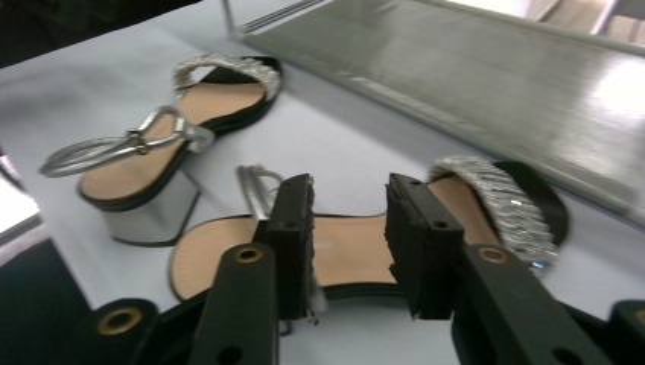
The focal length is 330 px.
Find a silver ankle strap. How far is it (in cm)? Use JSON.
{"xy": [517, 218], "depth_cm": 17.1}
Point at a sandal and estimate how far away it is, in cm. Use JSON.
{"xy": [142, 193], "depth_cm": 20.1}
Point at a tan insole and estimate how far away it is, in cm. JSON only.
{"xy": [212, 101], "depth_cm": 31.4}
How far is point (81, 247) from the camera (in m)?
0.234
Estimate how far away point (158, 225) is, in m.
0.227
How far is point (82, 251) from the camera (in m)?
0.231
